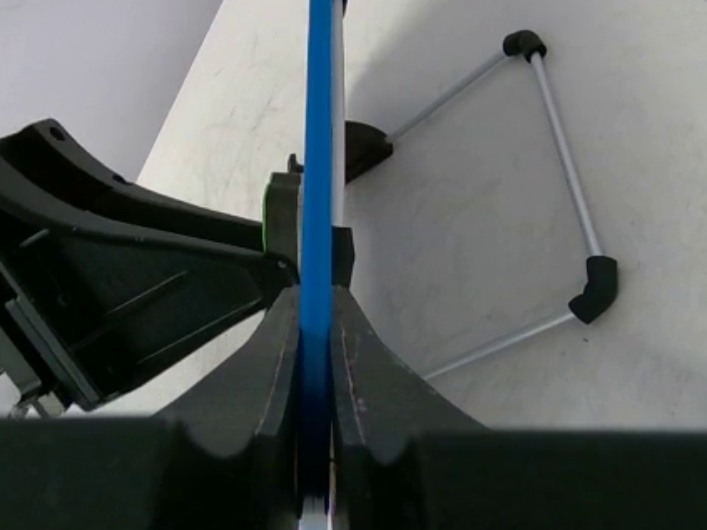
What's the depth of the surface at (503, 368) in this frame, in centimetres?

About 27.6 centimetres from the camera.

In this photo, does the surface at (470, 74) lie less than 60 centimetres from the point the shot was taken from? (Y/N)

Y.

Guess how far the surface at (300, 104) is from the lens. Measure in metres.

About 0.505 metres.

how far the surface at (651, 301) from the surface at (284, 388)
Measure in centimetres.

Somewhere around 18.8 centimetres.

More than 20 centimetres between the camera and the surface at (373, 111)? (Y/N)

Y.

